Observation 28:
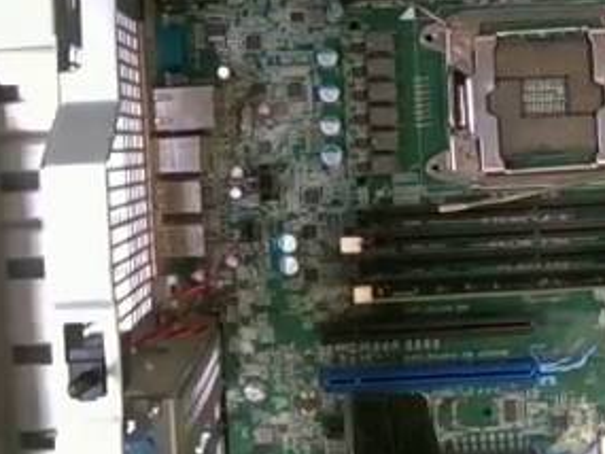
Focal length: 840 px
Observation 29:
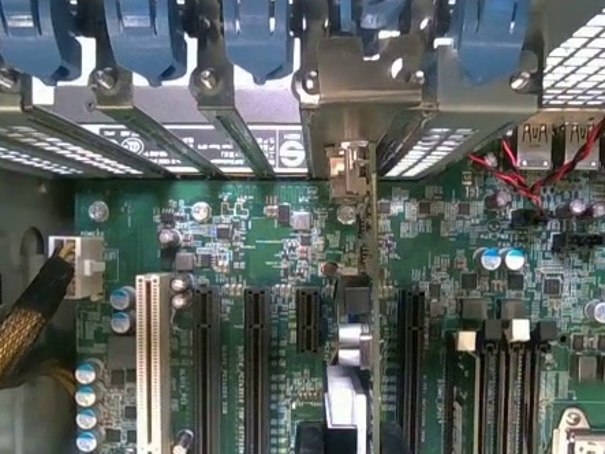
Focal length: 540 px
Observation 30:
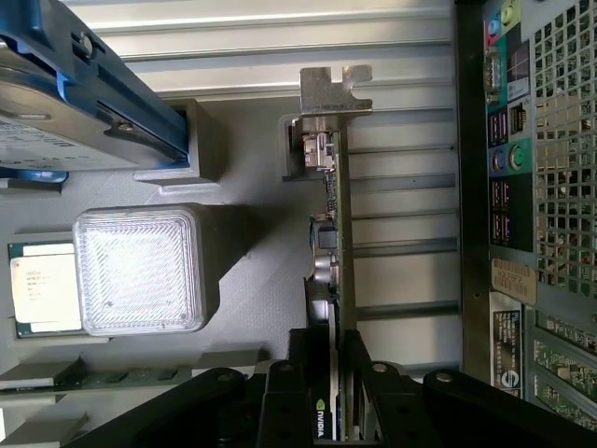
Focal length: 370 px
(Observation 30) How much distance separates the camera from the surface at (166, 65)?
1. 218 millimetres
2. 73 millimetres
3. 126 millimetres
1

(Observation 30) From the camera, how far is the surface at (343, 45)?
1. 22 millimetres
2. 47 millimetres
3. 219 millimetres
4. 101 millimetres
3

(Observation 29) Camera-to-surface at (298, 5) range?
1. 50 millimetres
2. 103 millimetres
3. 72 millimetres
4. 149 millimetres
2

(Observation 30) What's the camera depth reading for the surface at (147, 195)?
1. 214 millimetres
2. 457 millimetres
1

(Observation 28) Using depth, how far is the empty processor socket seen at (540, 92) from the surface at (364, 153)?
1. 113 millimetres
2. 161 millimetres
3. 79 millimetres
3

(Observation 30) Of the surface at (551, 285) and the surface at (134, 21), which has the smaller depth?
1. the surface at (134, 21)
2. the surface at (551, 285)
2

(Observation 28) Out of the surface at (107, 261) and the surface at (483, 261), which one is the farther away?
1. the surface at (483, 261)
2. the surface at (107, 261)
1

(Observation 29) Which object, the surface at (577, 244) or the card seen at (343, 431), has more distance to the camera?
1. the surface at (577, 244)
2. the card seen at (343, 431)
1

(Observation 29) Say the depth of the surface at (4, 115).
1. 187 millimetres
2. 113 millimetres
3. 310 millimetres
2

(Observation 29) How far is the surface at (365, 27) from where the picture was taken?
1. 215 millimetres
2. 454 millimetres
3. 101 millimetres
3

